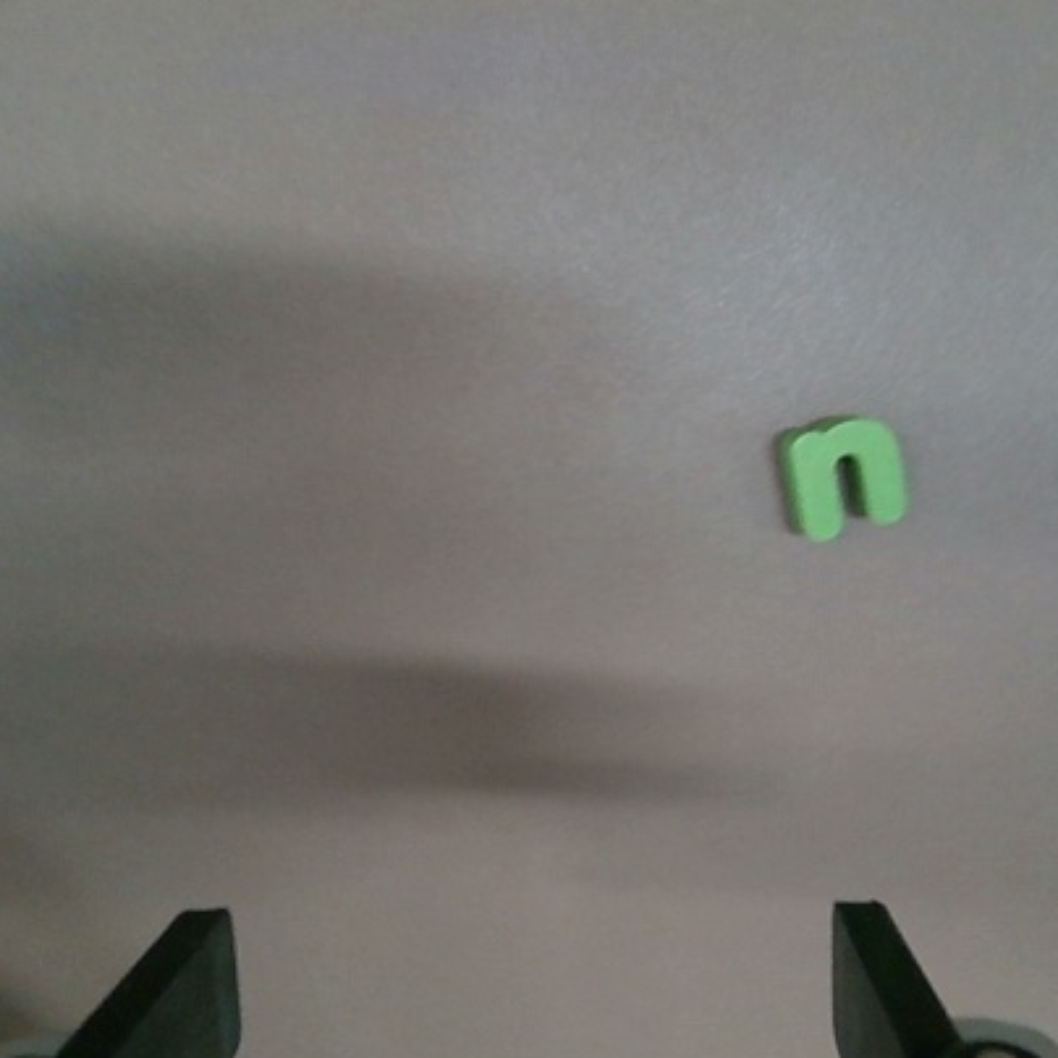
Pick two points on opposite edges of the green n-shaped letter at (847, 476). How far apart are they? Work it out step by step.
True size ~ 2.6 cm
Opposite edges: (787, 488), (903, 465)
Size in pixels = sqrt((903 - 787)**2 + (488 - 465)**2) = 118 px
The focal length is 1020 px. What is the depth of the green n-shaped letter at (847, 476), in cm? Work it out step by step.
Distance from the camera = focal length * true size / size in pixels = 1020 * 2.6 / 118 = 22.5 cm
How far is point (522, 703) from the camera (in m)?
0.227
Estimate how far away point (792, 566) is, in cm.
22.7
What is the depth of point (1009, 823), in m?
0.247
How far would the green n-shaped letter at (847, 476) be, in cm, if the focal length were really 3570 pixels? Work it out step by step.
Distance from the camera = focal length * true size / size in pixels = 3570 * 2.6 / 118 = 78.7 cm
